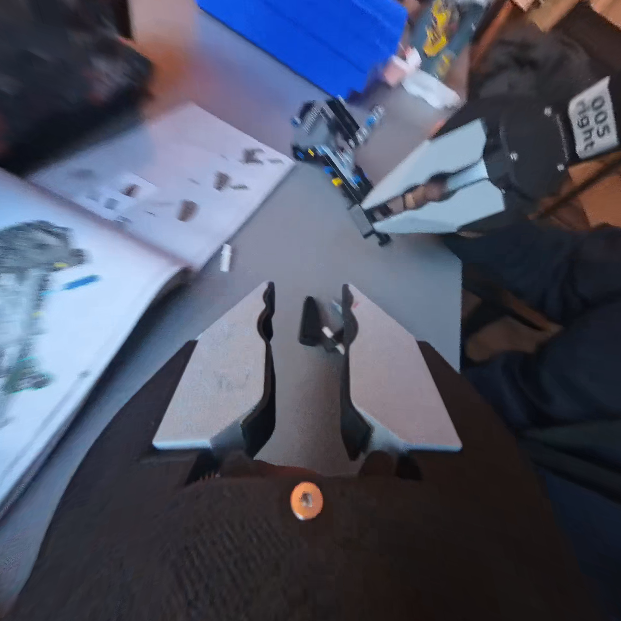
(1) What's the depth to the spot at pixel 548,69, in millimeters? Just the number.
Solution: 845
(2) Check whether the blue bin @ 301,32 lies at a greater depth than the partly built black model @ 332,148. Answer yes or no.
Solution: yes
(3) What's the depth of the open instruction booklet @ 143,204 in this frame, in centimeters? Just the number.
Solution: 21.0
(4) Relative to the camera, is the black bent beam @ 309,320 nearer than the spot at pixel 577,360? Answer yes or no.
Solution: yes
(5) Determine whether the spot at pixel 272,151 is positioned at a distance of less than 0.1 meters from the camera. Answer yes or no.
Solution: no
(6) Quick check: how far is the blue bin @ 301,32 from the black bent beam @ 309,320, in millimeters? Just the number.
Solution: 433
